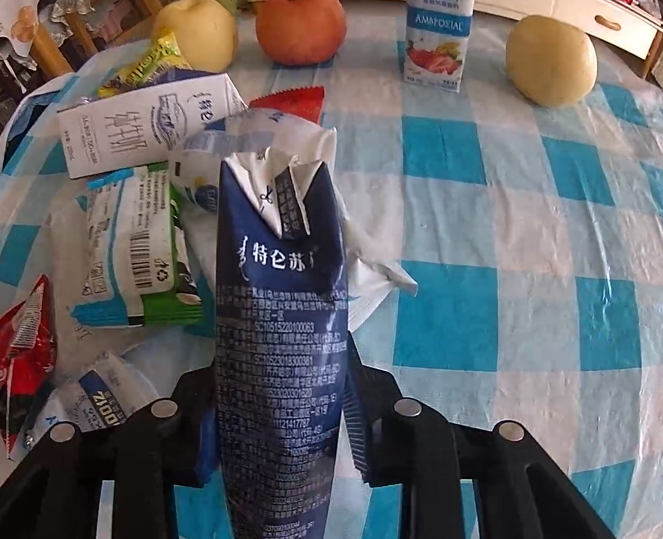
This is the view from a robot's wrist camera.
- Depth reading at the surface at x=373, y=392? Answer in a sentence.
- Seen from the camera, the surface at x=373, y=392 lies at a depth of 85 millimetres.
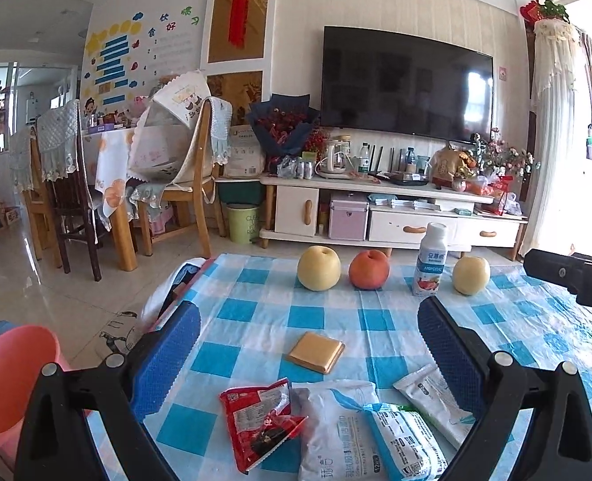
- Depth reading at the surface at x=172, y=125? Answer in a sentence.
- Seen from the camera, the surface at x=172, y=125 lies at a depth of 1291 millimetres.
